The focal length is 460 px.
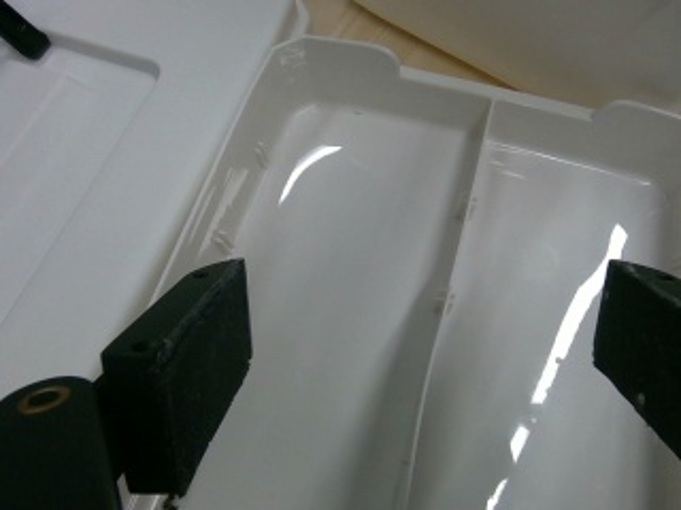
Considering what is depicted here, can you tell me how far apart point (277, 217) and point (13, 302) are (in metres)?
0.09

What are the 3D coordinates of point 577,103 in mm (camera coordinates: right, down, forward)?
(96, -61, 178)

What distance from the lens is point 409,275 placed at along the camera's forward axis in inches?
6.84

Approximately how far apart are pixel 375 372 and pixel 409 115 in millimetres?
108

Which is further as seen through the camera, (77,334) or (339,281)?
(339,281)

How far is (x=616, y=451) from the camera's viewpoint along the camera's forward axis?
14.7cm

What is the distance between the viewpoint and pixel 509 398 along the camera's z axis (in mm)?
156

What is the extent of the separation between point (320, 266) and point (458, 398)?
0.07 m

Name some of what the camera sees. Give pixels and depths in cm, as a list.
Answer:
- divided tray [484, 264]: 17.3 cm

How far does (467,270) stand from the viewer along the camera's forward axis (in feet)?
0.57

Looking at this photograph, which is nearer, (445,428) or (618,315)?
(618,315)

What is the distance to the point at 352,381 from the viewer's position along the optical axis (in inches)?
6.37

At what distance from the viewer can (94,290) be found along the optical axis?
149 mm

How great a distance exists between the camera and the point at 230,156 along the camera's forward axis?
168 mm

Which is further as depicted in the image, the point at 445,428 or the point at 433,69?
the point at 433,69

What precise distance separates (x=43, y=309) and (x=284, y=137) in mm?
104

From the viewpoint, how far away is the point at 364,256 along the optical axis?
0.18 m

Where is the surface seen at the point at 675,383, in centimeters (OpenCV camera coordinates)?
(5.7, 2.2, 7.3)
